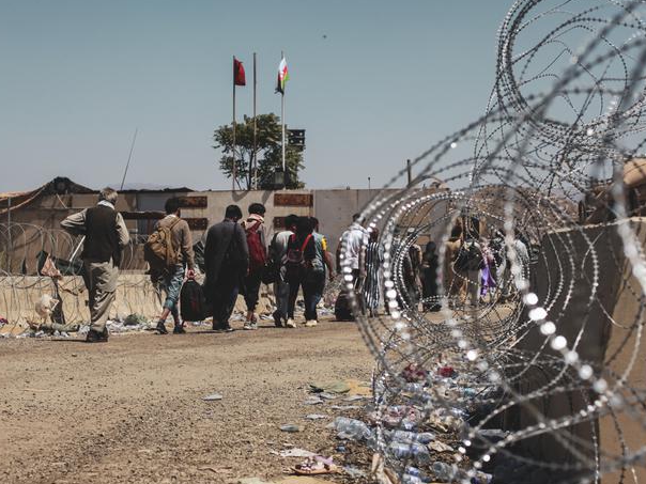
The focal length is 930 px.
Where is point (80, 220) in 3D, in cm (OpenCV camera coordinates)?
(-281, -25, 1073)

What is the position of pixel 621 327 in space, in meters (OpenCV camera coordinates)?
(1.20, 0.34, 3.79)

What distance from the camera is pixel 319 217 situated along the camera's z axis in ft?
80.5

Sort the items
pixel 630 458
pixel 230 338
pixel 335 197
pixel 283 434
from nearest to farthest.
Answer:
pixel 630 458
pixel 283 434
pixel 230 338
pixel 335 197

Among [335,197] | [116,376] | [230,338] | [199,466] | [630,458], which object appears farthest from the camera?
[335,197]

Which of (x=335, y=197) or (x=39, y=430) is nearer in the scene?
(x=39, y=430)

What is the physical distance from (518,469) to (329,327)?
8.34 meters

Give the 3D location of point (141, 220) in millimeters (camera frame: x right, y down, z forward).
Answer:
(-4519, -533, 23087)

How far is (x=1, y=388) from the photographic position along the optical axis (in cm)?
679

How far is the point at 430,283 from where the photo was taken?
17394 mm

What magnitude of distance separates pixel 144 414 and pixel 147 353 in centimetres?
349

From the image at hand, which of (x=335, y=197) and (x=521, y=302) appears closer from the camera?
(x=521, y=302)

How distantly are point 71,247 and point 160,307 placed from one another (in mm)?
4128

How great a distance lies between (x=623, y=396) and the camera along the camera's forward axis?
3.37 meters

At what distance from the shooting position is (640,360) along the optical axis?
154 inches

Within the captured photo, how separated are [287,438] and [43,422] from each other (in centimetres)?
149

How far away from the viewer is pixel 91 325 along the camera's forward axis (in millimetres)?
10592

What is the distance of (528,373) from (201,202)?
19.9 m

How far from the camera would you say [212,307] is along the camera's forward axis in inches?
486

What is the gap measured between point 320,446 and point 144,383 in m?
2.41

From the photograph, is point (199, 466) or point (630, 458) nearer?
point (630, 458)

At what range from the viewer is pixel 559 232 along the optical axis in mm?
4514

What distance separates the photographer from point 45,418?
5693 millimetres
